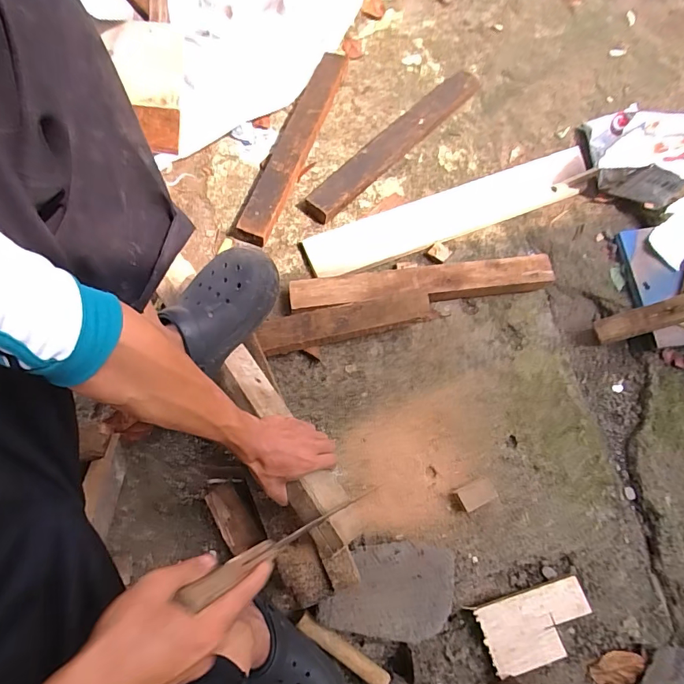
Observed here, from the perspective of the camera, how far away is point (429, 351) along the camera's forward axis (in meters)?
0.822

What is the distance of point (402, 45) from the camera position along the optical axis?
3.636 ft

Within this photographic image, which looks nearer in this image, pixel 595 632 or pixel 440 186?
pixel 595 632

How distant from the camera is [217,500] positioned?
26.27 inches

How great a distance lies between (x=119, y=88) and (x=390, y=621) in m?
0.707

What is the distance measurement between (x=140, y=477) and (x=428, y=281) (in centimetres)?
64.3

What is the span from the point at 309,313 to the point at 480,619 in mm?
575

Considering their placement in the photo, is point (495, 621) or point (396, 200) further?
point (396, 200)

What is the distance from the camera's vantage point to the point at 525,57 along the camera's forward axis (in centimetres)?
113.0

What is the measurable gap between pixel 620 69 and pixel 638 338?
68.8 centimetres

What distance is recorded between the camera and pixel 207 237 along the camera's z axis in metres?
0.868

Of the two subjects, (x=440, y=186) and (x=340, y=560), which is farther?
(x=440, y=186)

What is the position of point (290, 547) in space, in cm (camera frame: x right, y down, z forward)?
(-7.6, 29.9, 58.4)

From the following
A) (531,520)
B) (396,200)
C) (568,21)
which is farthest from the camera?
(568,21)

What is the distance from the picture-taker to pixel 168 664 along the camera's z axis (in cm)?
26.2

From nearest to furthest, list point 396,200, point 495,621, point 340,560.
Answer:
point 340,560
point 495,621
point 396,200

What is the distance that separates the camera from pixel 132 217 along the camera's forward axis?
39.7 centimetres

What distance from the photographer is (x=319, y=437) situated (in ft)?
1.843

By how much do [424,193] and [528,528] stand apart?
2.253 feet

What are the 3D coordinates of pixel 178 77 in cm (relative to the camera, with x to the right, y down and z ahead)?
(-35.4, -56.2, 91.3)

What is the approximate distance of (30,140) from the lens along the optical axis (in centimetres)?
26.3

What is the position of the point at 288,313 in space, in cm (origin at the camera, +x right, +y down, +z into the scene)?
(-10.5, -5.1, 79.1)

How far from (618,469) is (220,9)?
1.262 m
